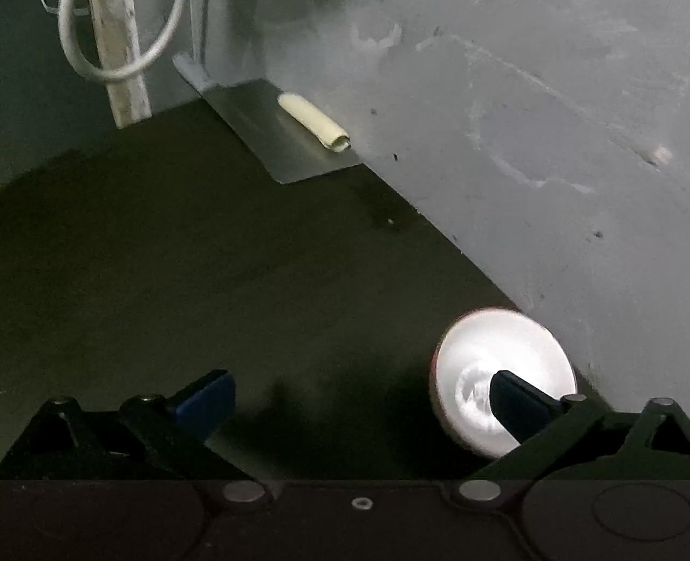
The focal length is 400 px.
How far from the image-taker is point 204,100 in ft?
1.252

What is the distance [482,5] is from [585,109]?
8.3 centimetres

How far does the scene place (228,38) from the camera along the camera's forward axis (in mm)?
435

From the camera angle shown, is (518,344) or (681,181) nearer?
(681,181)

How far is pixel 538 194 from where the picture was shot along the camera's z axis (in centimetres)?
22.0

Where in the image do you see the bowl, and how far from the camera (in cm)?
(493,359), 21.9 cm

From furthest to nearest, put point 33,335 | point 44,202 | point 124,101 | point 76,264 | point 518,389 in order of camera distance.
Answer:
point 124,101 > point 44,202 > point 76,264 > point 33,335 > point 518,389

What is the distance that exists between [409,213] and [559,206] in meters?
0.126

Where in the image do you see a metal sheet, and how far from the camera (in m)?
[272, 133], 0.348 m

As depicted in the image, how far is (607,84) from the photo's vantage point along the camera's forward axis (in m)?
0.150

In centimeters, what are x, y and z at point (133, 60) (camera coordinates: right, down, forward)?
(-33.0, -33.6, 49.7)

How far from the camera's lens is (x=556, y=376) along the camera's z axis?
20.7 centimetres

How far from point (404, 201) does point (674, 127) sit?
0.215 m

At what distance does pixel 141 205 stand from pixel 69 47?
26.2 cm

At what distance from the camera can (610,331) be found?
0.215m

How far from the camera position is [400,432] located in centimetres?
21.3

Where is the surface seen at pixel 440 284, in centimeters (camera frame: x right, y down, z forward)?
(6.6, 0.3, 27.4)

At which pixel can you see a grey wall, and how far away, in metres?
[574, 122], 0.176 metres

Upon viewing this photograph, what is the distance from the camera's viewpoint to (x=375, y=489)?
0.059 m

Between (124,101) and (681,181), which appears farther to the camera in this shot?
(124,101)

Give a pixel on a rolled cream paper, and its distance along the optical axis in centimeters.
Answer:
[312, 122], 34.4 centimeters
